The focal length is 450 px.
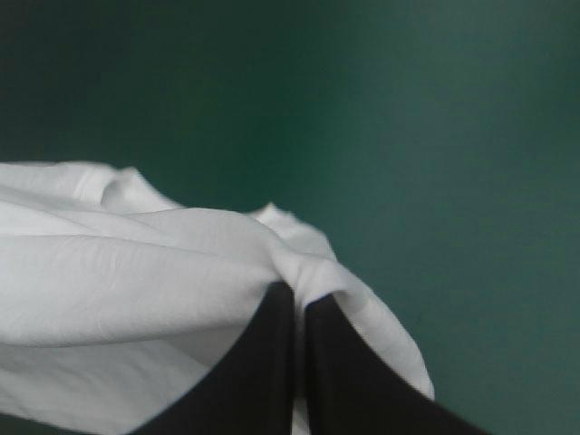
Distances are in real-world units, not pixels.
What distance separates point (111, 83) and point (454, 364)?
44.6cm

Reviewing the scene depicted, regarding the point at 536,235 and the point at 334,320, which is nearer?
the point at 334,320

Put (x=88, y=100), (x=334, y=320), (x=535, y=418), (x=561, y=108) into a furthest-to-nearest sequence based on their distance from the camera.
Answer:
(x=88, y=100) → (x=561, y=108) → (x=535, y=418) → (x=334, y=320)

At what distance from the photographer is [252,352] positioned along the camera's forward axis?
0.275 feet

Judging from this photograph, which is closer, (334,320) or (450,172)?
(334,320)

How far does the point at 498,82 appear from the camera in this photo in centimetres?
42.2

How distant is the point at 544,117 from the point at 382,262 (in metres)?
0.195

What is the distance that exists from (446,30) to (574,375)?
325 millimetres

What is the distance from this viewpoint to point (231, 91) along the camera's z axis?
1.558 feet

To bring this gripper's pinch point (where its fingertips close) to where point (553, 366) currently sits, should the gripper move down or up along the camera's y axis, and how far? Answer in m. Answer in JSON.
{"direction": "down", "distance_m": 0.100}

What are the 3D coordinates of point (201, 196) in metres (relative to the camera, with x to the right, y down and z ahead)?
(-0.087, 0.000, 0.448)

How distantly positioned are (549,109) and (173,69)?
0.378 metres

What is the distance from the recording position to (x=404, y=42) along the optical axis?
17.83 inches

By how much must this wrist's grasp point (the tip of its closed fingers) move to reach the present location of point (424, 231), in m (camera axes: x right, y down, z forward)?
(0.119, -0.001, 0.276)

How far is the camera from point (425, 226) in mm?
400

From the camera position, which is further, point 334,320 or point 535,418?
point 535,418

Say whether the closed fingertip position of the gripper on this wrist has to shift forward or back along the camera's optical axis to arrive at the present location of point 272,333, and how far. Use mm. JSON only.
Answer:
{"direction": "back", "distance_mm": 33}

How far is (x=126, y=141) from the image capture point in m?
0.480

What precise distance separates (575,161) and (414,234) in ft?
0.491

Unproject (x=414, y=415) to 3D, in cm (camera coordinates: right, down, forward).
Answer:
(1.7, 3.0, 6.3)

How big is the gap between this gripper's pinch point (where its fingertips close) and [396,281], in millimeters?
287

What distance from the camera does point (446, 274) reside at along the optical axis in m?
0.385

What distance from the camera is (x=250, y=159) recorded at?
44.9 centimetres

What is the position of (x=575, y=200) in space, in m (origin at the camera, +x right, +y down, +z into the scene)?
(0.242, 0.004, 0.382)

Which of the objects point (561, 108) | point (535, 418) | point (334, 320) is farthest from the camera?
point (561, 108)

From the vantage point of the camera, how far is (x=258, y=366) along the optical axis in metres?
0.079

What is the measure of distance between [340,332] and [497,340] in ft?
1.075
